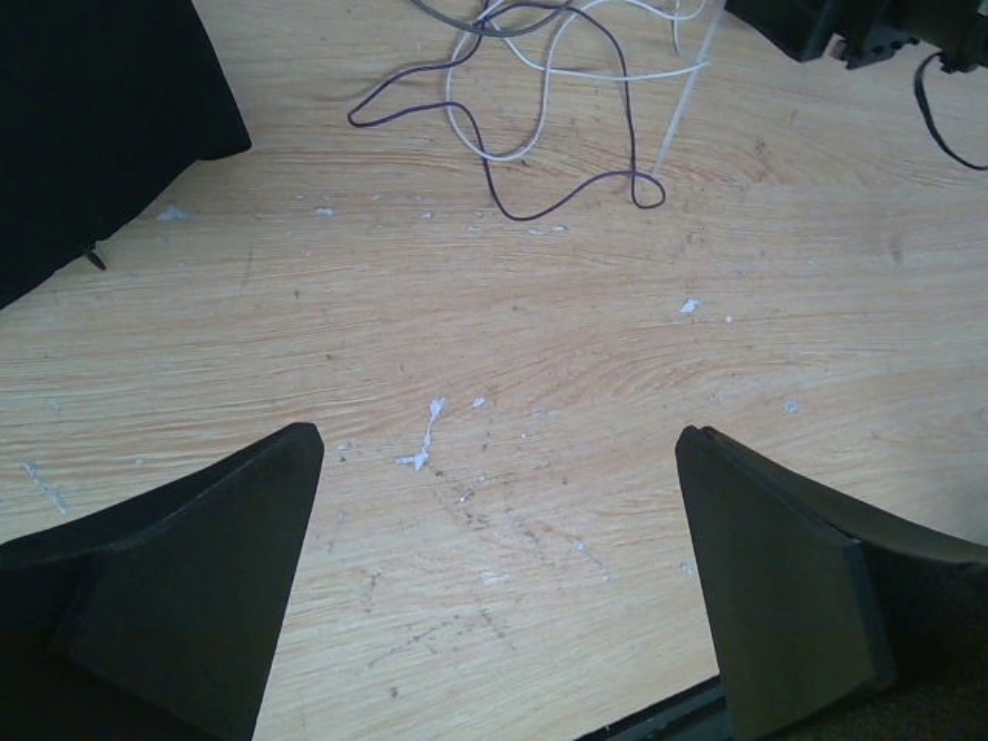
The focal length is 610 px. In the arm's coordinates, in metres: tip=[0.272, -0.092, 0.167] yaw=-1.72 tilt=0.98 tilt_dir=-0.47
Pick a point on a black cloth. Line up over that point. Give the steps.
Black cloth: at (115, 91)
Going straight down, the gripper lands at: (341, 419)
Error right in the picture ≈ -0.095 m
Error up in the picture ≈ 0.130 m
Picture right, in the arm's axes = (cos(yaw), sin(yaw)) = (cos(-1.72), sin(-1.72)) = (-0.149, -0.989)
Picture up, in the arm's axes = (-sin(yaw), cos(yaw)) = (0.989, -0.149)
Move = error right * picture right + error up * picture up = -0.095 * (-0.149, -0.989) + 0.130 * (0.989, -0.149) = (0.143, 0.075) m
New position = tip + move = (0.272, -0.092) + (0.143, 0.075) = (0.415, -0.017) m
Distance to move = sqrt(0.143^2 + 0.075^2) = 0.161 m
Lined up before the move (within 0.02 m)? 0.161 >= 0.02, so no
